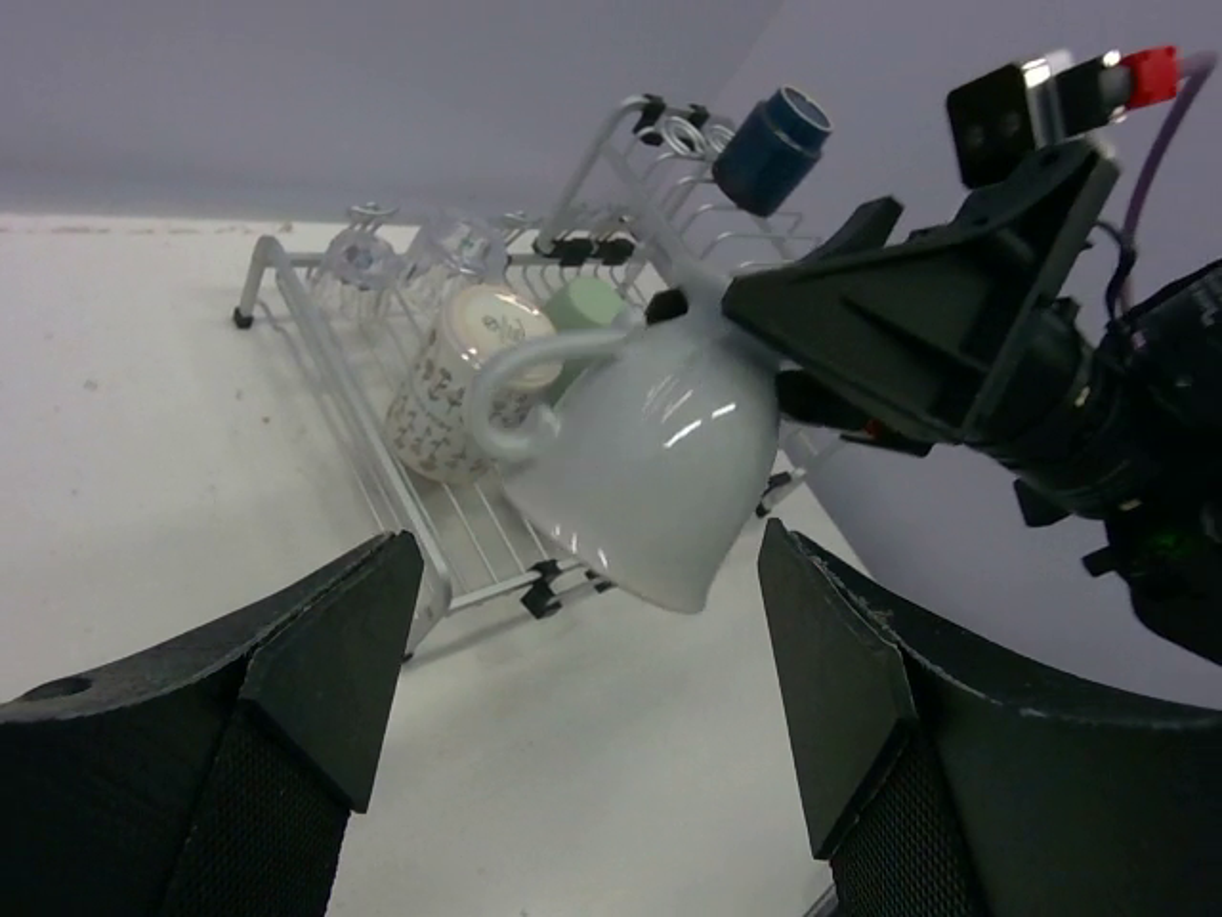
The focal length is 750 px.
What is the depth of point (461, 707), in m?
0.497
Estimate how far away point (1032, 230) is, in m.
0.226
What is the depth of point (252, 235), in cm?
64.0
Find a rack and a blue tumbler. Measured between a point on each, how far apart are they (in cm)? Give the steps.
Rack: at (468, 568), depth ≈ 56.0 cm
Blue tumbler: at (774, 151), depth ≈ 56.1 cm
Offset in the image plane ≈ 39.0 cm
Depth offset = 56.1 - 56.0 = 0.1 cm
Total distance = √(offset in the image plane² + depth offset²) = √(39.0² + 0.1²) = 39.0 cm
